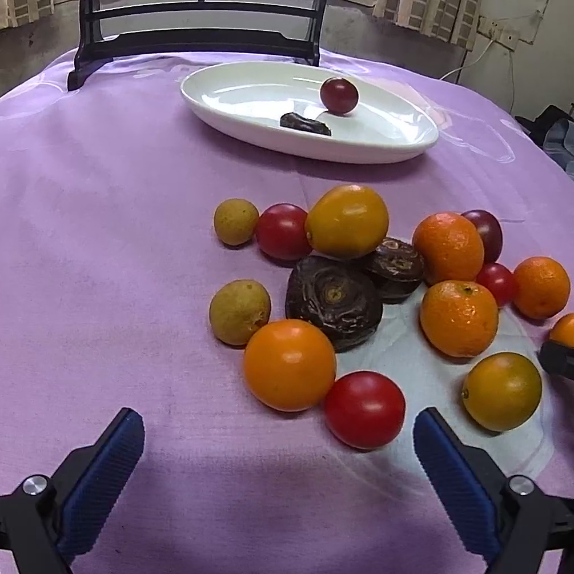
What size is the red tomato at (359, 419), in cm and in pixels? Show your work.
Real span ≈ 2.9 cm
Edge pixels: (347, 445), (382, 374)
Span in pixels = sqrt((382 - 347)^2 + (445 - 374)^2) = 79 px
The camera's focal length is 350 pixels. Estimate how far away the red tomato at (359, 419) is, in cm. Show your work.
Depth = focal length * real span / span in pixels = 350 * 2.9 / 79 = 12.8 cm
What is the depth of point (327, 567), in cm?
10.4
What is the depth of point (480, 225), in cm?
19.3
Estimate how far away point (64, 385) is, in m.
0.130
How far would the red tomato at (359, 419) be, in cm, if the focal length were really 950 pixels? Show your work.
Depth = focal length * real span / span in pixels = 950 * 2.9 / 79 = 34.9 cm
